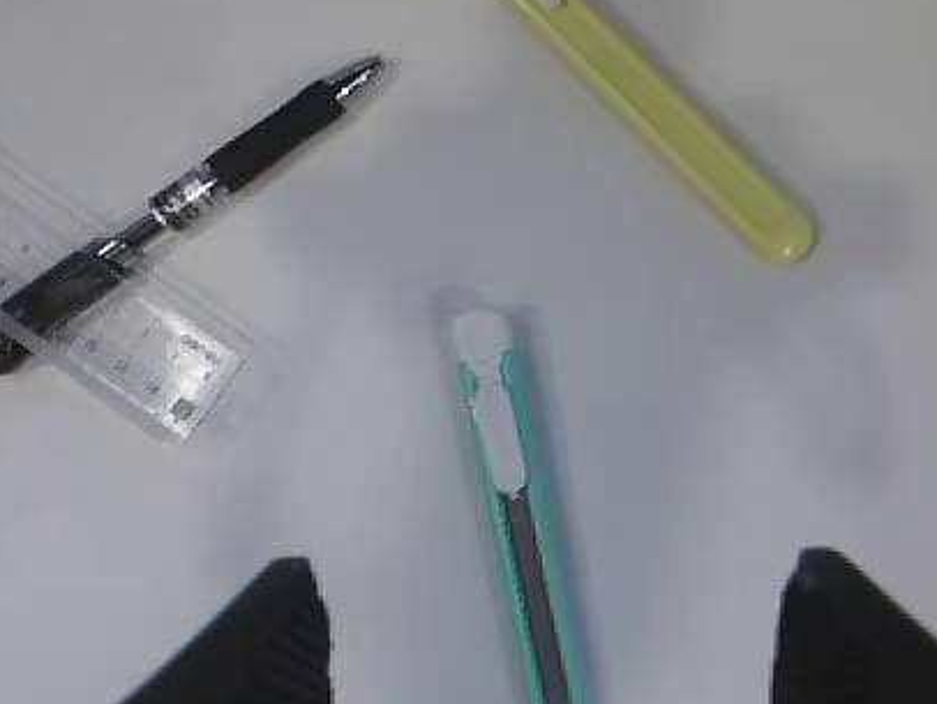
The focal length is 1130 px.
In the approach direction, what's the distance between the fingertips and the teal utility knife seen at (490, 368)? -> 16 centimetres
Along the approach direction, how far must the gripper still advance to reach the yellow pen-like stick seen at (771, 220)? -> 18 centimetres
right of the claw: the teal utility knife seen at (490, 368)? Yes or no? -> No
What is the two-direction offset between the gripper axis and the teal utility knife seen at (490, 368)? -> Left: 1 centimetre and down: 5 centimetres
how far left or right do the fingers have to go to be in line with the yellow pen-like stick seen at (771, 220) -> Right: 6 centimetres
